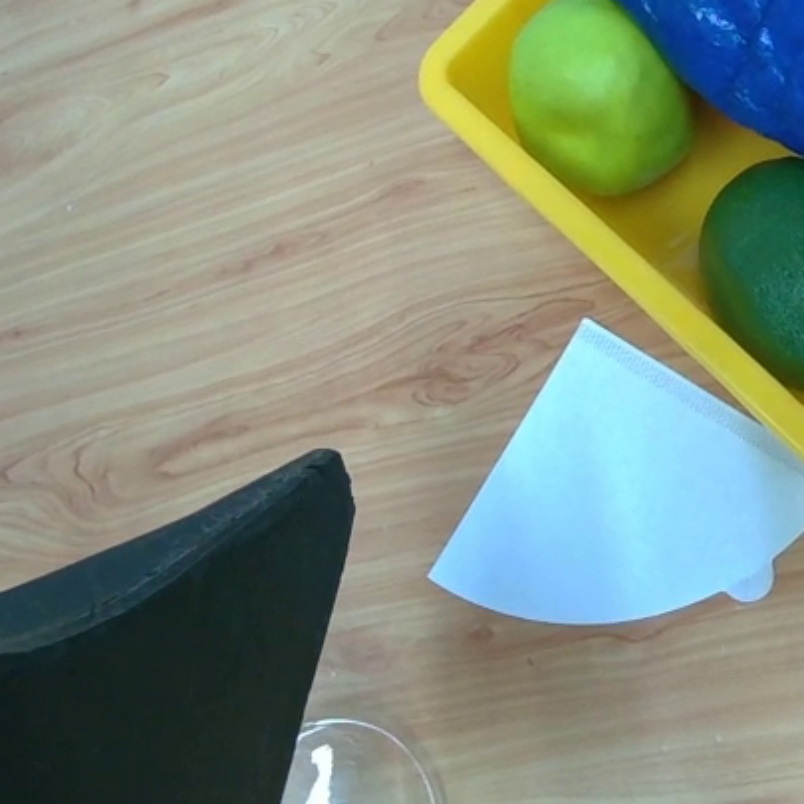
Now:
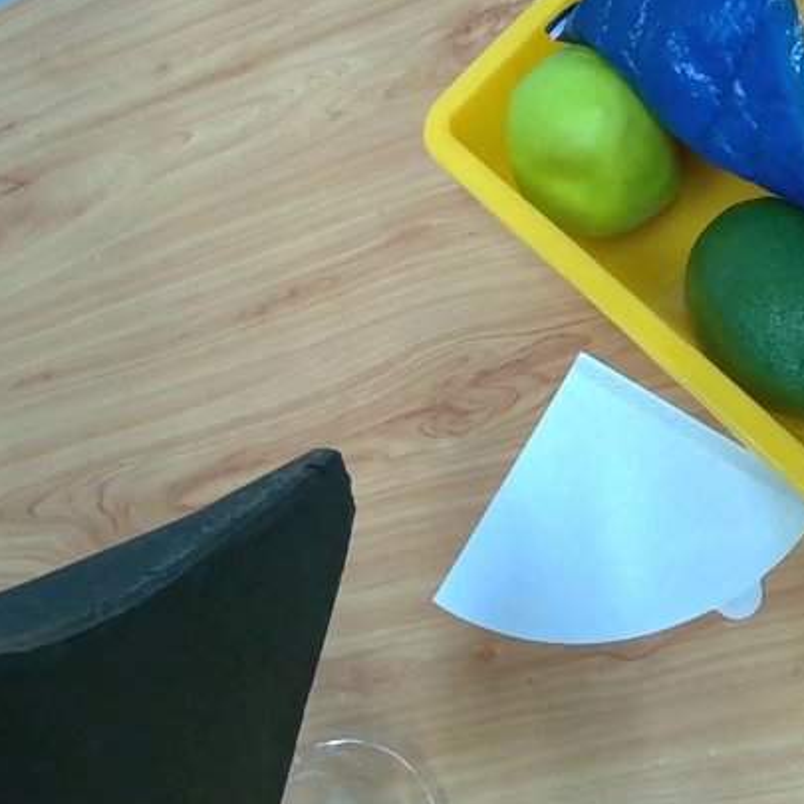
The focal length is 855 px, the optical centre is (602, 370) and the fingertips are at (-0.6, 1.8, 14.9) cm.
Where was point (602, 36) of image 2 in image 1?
out of view
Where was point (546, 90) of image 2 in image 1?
[553, 35]
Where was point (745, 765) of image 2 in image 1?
[752, 751]
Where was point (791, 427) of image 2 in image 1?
out of view
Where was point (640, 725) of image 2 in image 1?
[643, 709]
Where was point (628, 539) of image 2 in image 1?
[632, 516]
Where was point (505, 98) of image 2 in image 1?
[507, 43]
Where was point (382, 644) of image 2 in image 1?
[374, 620]
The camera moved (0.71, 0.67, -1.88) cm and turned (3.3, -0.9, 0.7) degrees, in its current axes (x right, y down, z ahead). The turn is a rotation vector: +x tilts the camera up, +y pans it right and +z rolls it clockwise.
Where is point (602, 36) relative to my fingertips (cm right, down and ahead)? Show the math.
Same point in image 1: out of view, so can't triangulate
Estimated depth ~ 29.6 cm
Right of the camera = (x - centre x) * depth / focal length = (602 - 602) * 29.6 / 855 = 0.0 cm
Down from the camera = (y - centre y) * depth / focal length = (36 - 370) * 29.6 / 855 = -11.6 cm
From the fingertips = (right, down, depth) - fingertips = (0.0, -11.6, 29.6) - (-0.6, 1.8, 14.9) = (0.6, -13.4, 14.7) cm
Between the fingers? no
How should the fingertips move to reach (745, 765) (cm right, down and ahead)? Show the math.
Same point in image 1: (752, 751)
Lens distortion: small
With the camera's turn undone = (752, 751) rotated by (-3.3, 0.9, -0.7) degrees = (775, 811)
Shift in y = 811 - 765 = 46 px
Pixels from centre = 811 - 370 = 441 px
Depth = (focal length * move down - pixels from centre * move ahead) / shift = (855 * 0.67 - 441 * (-1.88)) / 46 = (572.85 - (-829.08)) / 46 = 1401.93 / 46 = 30.5 cm
Right of the camera ~ 5.1 cm
Down from the camera ~ 14.2 cm
From the fingertips = (right, down, depth) - fingertips = (5.1, 14.2, 30.5) - (-0.6, 1.8, 14.9) = (5.7, 12.4, 15.6) cm
Between the fingers? no
